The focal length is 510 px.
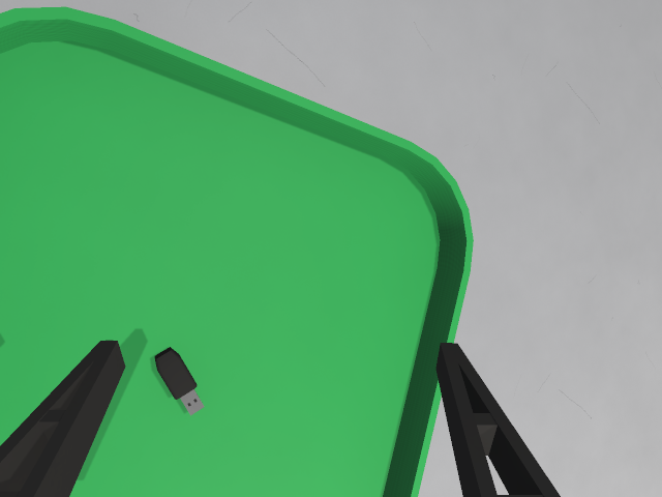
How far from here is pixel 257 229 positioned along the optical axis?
28.5 cm

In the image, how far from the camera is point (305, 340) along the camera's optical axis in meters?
0.30

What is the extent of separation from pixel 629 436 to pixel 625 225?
0.17m

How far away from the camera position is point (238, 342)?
0.928 feet

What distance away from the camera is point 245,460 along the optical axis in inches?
11.29

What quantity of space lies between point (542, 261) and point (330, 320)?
176 millimetres

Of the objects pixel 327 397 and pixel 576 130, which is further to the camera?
pixel 576 130

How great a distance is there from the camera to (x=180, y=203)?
0.879 feet

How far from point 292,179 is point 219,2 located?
0.337ft

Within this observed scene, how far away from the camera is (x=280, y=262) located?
291 millimetres

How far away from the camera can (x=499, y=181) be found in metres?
0.36

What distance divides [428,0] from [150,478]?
329 millimetres

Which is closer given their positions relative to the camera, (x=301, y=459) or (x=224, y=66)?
(x=224, y=66)

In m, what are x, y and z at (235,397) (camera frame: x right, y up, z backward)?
(-0.054, -0.083, -0.283)

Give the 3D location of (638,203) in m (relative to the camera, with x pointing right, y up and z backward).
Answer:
(0.253, 0.037, -0.416)

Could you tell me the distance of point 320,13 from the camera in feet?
0.98

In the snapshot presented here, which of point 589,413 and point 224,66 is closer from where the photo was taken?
point 224,66

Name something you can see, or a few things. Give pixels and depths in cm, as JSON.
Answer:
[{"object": "plug", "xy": [178, 379], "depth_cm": 25.9}, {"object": "tray", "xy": [219, 267], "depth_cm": 27.7}]
